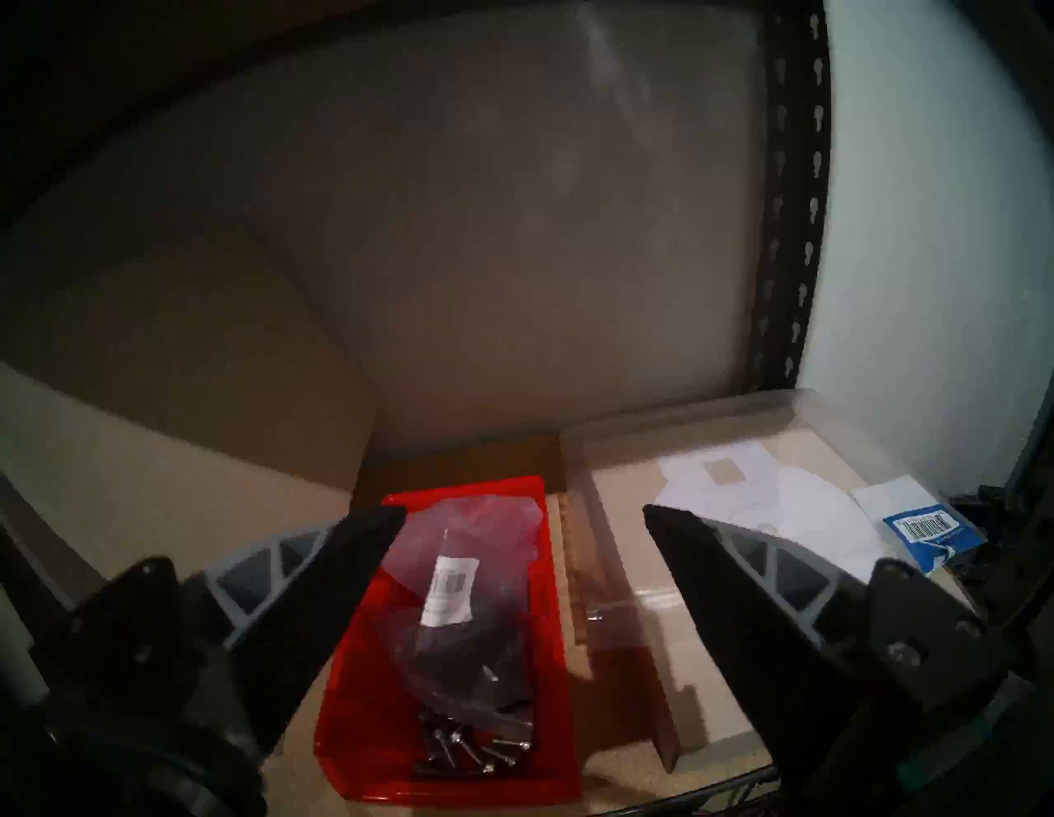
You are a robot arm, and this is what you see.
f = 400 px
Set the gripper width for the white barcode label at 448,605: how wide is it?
1.9 centimeters
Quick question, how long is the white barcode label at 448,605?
3.0 centimeters
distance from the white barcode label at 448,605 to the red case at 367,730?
7.0 centimeters
